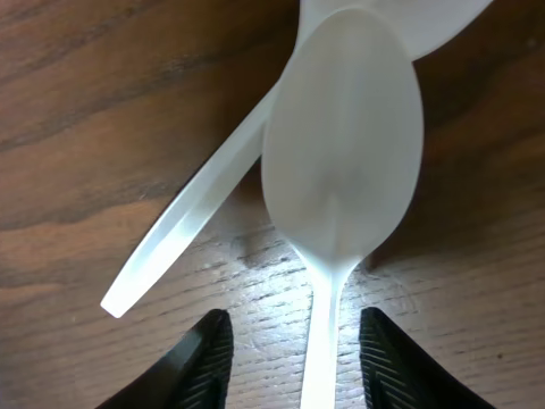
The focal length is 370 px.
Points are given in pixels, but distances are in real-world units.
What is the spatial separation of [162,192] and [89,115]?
2.9 centimetres

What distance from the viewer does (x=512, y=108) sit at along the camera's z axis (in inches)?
3.43

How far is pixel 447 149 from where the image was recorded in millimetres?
93

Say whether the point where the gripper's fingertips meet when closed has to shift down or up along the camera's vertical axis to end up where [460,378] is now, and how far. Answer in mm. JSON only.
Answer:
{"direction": "down", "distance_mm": 22}

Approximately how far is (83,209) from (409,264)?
0.328 feet

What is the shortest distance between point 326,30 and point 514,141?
0.06 meters

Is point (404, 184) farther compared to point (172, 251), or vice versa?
point (172, 251)

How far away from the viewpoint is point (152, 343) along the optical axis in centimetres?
13.1

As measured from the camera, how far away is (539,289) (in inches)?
4.02

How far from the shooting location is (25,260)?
126mm

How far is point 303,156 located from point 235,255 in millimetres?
41

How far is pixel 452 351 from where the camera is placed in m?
0.11

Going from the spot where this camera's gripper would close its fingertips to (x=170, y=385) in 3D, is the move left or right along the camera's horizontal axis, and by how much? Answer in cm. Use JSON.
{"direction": "left", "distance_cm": 2.0}

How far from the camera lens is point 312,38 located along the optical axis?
0.08 m

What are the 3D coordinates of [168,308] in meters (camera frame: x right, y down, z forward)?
(-0.034, 0.035, 0.124)

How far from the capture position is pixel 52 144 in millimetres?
110

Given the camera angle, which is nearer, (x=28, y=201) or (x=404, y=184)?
(x=404, y=184)

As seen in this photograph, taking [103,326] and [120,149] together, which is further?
[103,326]

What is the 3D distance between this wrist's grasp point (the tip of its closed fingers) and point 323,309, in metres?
0.02

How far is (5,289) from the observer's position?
132mm

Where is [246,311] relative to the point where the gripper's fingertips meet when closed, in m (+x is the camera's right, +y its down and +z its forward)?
(-0.012, 0.000, 0.025)

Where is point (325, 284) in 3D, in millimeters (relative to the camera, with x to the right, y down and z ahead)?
(15, 23, 106)

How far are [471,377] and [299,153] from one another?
0.308ft

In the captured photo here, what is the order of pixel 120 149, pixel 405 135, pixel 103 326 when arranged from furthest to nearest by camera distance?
pixel 103 326 > pixel 120 149 > pixel 405 135

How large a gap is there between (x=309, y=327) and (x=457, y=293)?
0.152ft

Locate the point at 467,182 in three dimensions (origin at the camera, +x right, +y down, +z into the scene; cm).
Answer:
(5.2, -0.6, 9.5)

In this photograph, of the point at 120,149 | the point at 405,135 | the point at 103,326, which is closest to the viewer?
the point at 405,135
